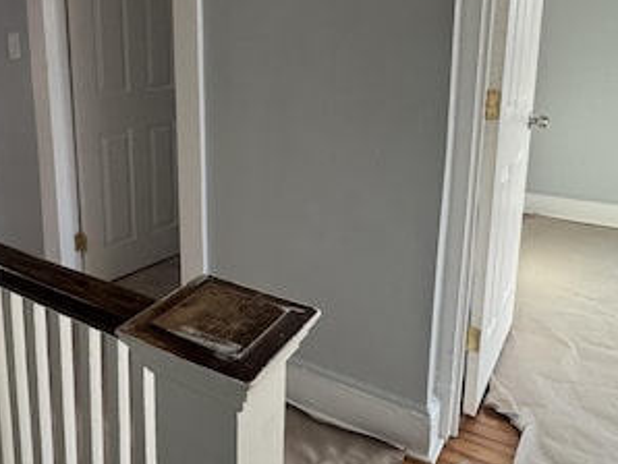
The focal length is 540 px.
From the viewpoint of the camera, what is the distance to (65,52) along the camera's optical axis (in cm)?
217

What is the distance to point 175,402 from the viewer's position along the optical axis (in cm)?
61

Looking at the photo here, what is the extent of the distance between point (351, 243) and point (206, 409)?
1242 millimetres

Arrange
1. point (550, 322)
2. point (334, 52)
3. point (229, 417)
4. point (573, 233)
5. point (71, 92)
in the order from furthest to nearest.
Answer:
point (573, 233) → point (550, 322) → point (71, 92) → point (334, 52) → point (229, 417)

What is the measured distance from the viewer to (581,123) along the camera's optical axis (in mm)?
3815

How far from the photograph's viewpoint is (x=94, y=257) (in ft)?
8.42

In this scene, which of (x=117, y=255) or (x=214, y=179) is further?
(x=117, y=255)

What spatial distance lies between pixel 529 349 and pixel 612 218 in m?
1.83

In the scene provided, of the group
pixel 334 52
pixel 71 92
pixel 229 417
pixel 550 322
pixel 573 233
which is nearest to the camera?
pixel 229 417

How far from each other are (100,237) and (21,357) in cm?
164

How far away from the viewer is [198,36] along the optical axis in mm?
1754

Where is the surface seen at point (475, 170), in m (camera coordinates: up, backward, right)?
(0.19, -1.66, 0.45)

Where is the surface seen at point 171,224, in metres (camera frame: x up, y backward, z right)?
(0.05, -3.06, -0.80)

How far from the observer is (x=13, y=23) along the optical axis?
7.07 feet

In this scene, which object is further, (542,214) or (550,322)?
(542,214)

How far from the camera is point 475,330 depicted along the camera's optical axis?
190cm

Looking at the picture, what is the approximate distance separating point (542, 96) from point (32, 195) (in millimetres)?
3258

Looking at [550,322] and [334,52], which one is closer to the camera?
[334,52]

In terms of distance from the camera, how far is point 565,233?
374 cm

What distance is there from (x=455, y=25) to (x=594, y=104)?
8.78 feet

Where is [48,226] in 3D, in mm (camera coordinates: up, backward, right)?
(23, -2408, -1228)

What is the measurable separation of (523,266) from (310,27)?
6.91 feet

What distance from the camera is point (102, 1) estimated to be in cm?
229
